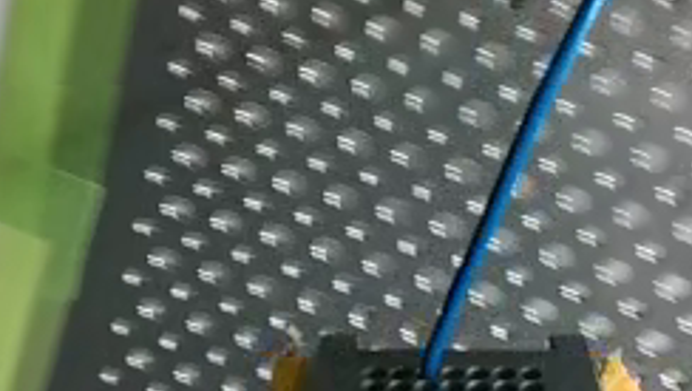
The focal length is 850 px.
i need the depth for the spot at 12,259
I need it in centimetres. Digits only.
34.8
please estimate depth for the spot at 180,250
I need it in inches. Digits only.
12.9
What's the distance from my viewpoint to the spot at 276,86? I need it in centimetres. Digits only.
31.3
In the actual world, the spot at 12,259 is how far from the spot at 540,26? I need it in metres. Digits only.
0.219
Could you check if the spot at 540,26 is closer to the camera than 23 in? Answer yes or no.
Yes
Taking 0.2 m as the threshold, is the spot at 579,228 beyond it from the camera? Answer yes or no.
Yes
